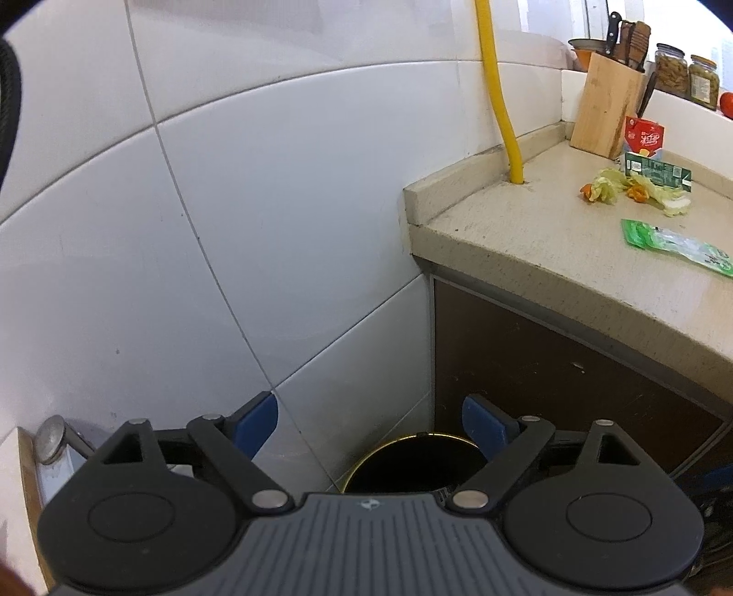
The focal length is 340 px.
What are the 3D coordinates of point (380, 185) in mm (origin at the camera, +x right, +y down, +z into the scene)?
(10, -121, 298)

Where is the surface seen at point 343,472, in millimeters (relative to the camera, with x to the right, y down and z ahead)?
(-38, 226, 457)

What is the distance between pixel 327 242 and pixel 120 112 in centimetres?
19.6

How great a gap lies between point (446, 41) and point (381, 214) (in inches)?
8.47

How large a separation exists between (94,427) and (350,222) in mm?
272

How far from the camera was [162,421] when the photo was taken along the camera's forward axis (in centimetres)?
22.4

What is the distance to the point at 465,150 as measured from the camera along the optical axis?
1.208ft

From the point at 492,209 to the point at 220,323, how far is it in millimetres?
300

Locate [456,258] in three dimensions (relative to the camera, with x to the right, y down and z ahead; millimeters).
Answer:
(87, -57, 328)

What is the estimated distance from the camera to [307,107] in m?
0.212

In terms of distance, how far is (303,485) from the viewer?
39.6 centimetres

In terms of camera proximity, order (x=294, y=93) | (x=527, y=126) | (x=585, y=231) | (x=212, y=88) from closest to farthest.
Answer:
(x=212, y=88), (x=294, y=93), (x=585, y=231), (x=527, y=126)

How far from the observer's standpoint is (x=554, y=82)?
49.2 cm

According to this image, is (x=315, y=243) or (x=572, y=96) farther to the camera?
(x=572, y=96)

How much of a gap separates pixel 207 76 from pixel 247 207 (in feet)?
0.321

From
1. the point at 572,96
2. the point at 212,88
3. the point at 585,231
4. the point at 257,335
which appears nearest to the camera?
the point at 212,88

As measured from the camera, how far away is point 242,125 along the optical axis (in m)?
0.186

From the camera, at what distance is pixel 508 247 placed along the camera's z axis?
289mm

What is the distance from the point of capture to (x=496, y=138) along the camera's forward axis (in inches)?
16.00

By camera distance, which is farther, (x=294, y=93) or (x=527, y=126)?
(x=527, y=126)

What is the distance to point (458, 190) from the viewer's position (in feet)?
1.186

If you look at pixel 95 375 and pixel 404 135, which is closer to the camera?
pixel 95 375

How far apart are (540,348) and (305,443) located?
285 millimetres
